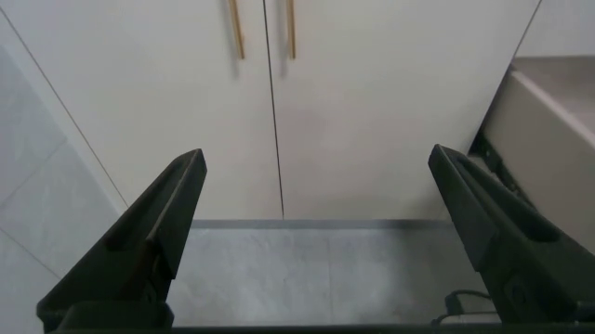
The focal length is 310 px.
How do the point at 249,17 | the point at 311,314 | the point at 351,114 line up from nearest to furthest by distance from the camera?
1. the point at 249,17
2. the point at 351,114
3. the point at 311,314

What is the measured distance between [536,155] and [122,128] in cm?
75.8

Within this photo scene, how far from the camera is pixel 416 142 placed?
0.625 metres

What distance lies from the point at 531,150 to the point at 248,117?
0.501m

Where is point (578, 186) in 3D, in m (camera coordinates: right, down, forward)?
(0.395, 0.024, 0.412)

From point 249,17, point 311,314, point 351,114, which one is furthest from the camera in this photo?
point 311,314

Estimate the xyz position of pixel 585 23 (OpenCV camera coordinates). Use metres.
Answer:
(0.453, -0.230, 0.463)

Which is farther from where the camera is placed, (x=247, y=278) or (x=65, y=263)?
(x=247, y=278)

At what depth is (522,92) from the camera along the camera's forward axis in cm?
50.9

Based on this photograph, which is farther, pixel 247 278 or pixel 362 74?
pixel 247 278

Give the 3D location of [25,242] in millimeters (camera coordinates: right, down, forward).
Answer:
(-492, 132, 535)

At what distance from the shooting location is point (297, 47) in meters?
0.487

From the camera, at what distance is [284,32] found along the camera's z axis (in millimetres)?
471

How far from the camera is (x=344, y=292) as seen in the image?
0.755 m

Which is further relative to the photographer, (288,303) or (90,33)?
(288,303)

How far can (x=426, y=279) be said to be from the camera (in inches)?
30.70

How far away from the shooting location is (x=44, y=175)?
0.562 meters

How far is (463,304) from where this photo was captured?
0.550m

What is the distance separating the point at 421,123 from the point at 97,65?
0.603 m

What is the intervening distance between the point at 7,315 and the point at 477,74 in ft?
3.023

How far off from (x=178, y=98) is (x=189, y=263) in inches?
18.75

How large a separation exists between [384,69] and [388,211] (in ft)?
1.312

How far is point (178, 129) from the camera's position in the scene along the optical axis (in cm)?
60.1
